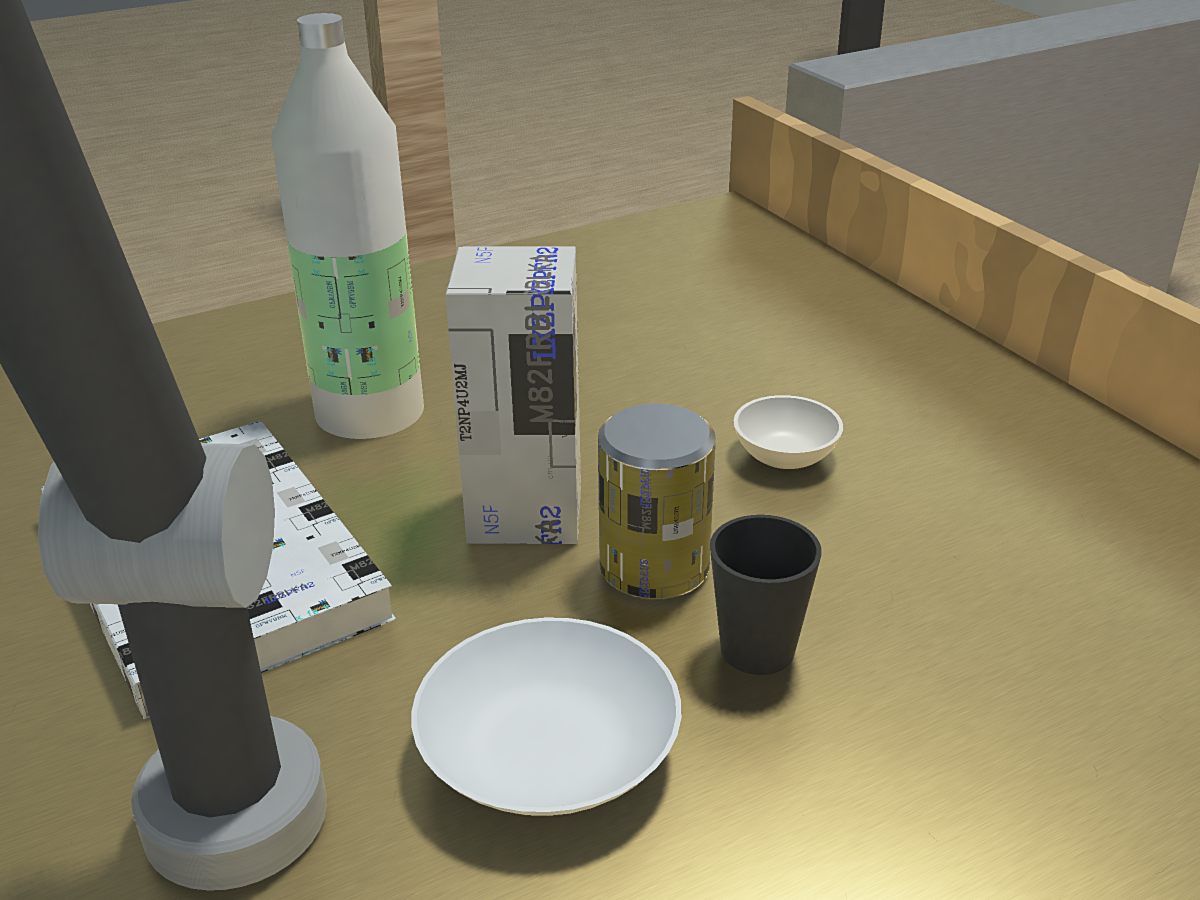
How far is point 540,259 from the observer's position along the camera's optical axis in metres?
0.811

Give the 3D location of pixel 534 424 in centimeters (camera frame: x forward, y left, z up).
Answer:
(82.1, 4.3, 1.7)

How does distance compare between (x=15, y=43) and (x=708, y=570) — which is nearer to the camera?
(x=15, y=43)

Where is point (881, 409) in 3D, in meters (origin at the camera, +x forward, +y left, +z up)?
(1.021, -0.228, 0.033)

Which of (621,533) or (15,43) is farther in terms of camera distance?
(621,533)

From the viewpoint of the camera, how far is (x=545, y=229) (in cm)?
296.8

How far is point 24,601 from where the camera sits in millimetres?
830

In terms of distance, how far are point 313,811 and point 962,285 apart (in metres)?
0.752

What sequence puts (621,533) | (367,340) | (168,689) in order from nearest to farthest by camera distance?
(168,689), (621,533), (367,340)

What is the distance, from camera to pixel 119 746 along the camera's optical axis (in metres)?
0.721

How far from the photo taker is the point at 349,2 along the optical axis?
15.687 feet

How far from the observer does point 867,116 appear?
71.11 inches

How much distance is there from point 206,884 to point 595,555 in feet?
1.103

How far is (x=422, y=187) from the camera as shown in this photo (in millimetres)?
2458

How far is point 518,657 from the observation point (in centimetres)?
75.4

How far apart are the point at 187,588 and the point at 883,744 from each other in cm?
39.5

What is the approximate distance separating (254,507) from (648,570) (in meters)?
0.305

